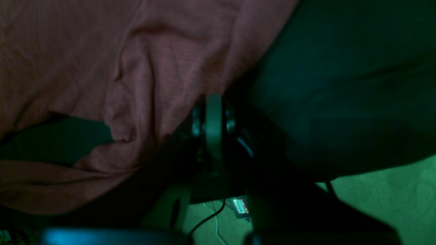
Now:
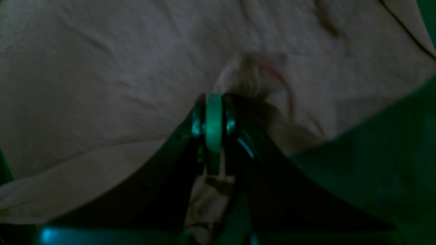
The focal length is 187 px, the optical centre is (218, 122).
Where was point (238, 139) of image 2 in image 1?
on the gripper
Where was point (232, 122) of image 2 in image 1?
on the gripper
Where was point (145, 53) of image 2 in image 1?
out of view
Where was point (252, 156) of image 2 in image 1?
on the gripper
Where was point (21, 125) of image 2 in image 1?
out of view
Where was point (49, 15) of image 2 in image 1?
out of view
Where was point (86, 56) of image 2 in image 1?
out of view
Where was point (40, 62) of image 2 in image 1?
out of view
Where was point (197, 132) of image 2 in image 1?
on the gripper
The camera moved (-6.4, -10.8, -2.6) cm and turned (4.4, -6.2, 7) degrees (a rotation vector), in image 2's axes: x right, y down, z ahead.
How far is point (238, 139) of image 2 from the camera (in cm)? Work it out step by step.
Match in image 1: it moves with the camera, so can't triangulate
Depth by eye ≈ 8.4 cm
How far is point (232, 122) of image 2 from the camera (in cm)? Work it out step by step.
Match in image 1: it moves with the camera, so can't triangulate
Depth by eye ≈ 8.8 cm
